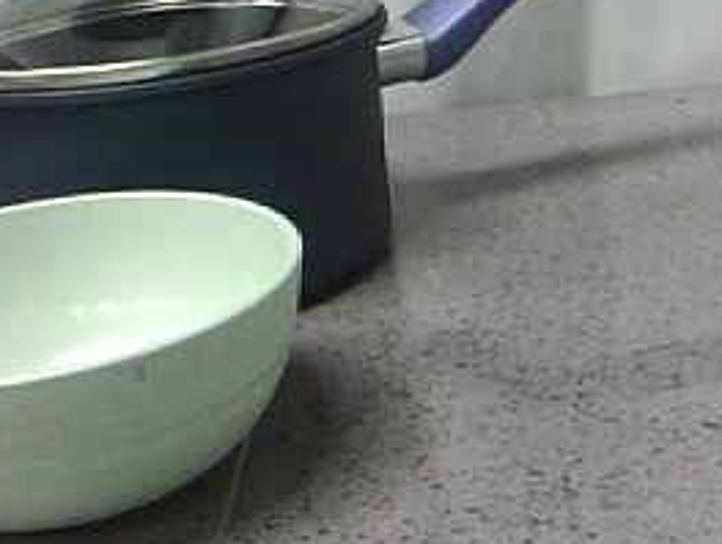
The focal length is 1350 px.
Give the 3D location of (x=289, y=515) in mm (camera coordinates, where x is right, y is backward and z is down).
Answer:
(-17, -327, 59)

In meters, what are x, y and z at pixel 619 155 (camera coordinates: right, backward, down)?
(0.110, -0.586, -0.050)

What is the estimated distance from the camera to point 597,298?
1.433ft

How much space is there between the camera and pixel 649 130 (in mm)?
614

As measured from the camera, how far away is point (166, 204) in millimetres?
395

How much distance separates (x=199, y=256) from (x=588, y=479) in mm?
131

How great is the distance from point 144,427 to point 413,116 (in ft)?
1.347

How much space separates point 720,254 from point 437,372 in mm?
125

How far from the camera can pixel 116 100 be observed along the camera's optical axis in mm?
408

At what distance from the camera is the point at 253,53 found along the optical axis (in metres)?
0.417

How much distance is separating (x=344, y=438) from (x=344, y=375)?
0.139 feet

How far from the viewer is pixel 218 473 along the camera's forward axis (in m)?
0.351

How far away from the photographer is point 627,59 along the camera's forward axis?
687mm

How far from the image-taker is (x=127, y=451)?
0.297 meters

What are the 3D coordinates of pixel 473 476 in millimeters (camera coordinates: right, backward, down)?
(28, -336, 51)

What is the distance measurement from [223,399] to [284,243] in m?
0.057

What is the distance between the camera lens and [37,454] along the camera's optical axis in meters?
0.288

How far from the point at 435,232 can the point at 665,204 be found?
88 mm
